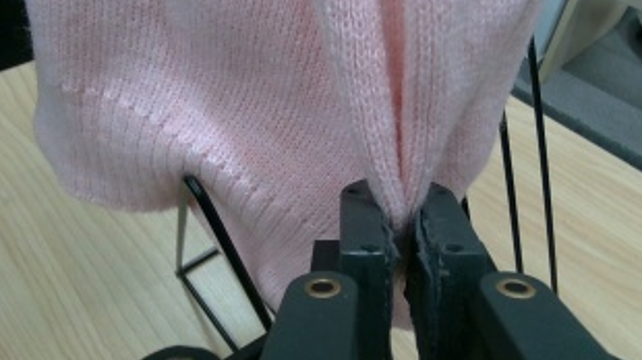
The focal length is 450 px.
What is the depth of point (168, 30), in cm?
11.4
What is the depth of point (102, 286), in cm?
28.9
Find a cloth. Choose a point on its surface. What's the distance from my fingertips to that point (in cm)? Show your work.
Where the fingertips would meet: pixel (390, 214), depth ~ 11.2 cm
Cloth: pixel (286, 69), depth ~ 10.5 cm
Forward = object depth - fingertip depth = 10.5 - 11.2 = -0.7 cm
Right of the fingertips ~ -2.5 cm
Down from the fingertips ~ -3.4 cm
Total distance = sqrt(forward**2 + right**2 + down**2) = sqrt((-0.7)**2 + (-2.5)**2 + (-3.4)**2) = 4.3 cm
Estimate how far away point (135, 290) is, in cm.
28.9
